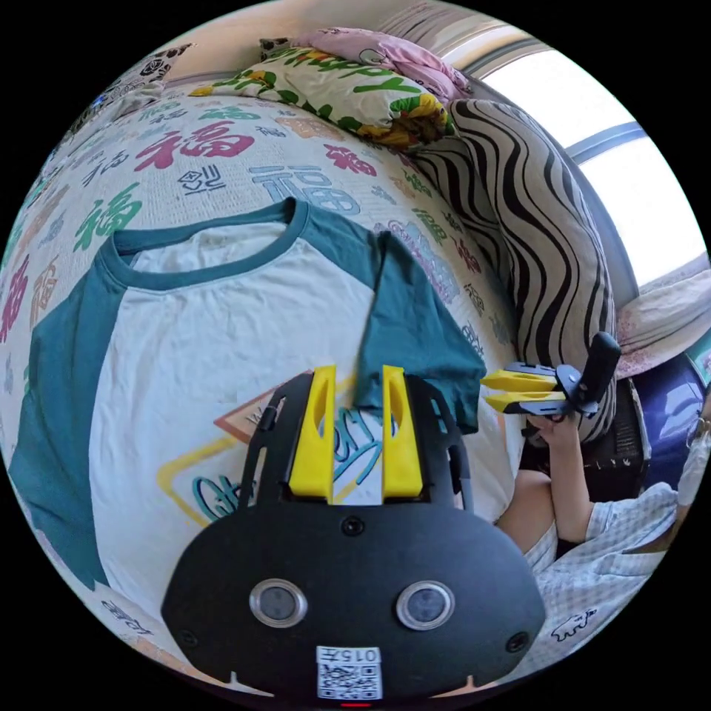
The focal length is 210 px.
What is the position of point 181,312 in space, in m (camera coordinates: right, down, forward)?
(-0.167, -0.048, 0.150)

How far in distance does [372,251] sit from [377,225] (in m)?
0.086

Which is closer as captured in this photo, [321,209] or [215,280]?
[215,280]

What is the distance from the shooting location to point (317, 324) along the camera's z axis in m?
0.221

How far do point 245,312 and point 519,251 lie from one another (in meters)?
0.624

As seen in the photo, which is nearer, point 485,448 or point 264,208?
point 264,208

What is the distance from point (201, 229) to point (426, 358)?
33.2 centimetres

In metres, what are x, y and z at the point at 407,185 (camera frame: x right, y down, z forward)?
(0.146, -0.529, 0.479)

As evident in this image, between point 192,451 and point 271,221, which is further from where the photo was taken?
point 271,221

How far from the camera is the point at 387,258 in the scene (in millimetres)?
291

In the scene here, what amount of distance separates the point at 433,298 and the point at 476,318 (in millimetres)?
193

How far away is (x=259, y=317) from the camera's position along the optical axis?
19.0cm

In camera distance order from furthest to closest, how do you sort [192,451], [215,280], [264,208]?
[264,208], [215,280], [192,451]

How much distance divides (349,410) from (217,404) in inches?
5.09

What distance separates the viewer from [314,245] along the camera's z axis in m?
0.240

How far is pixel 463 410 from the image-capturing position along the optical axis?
0.293 m

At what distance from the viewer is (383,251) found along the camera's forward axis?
0.298 m

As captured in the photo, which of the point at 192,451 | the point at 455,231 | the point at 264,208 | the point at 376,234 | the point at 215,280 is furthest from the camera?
the point at 455,231

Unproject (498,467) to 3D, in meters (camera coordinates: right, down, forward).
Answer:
(0.285, 0.213, 0.336)

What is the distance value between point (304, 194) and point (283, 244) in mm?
133

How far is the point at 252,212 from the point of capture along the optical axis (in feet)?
0.679

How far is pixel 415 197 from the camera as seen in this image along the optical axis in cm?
47.0

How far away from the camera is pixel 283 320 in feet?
0.663
